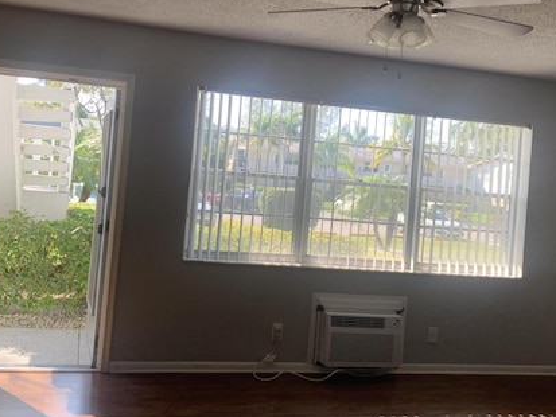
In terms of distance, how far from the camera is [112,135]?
159 inches

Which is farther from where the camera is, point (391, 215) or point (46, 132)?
point (46, 132)

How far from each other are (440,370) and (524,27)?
116 inches

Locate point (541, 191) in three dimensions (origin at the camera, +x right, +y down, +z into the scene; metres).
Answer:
(2.09, -0.14, 4.90)

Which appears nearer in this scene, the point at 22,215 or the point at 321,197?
the point at 321,197

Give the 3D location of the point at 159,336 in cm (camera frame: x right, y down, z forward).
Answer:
(-80, 87, 407)

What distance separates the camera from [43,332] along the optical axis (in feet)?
16.8

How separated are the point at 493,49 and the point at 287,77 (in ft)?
4.50

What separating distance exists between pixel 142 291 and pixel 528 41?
294 cm

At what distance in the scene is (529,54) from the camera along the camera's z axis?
4045 millimetres

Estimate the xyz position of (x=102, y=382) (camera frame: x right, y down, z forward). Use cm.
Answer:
(-110, 109, 379)

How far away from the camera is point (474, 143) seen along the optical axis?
4728mm

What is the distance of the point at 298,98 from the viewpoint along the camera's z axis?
4233 mm

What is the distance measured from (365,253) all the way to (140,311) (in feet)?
5.53

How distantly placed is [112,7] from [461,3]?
6.76ft

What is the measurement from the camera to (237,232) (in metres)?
4.21

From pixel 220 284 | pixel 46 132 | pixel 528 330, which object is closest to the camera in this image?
pixel 220 284

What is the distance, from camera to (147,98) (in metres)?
3.93

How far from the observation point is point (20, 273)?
597 centimetres

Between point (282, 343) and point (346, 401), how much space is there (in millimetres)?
630

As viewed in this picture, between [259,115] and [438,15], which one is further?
[259,115]

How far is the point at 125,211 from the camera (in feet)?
12.9

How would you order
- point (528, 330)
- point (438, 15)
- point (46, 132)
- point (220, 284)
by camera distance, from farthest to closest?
point (46, 132), point (528, 330), point (220, 284), point (438, 15)
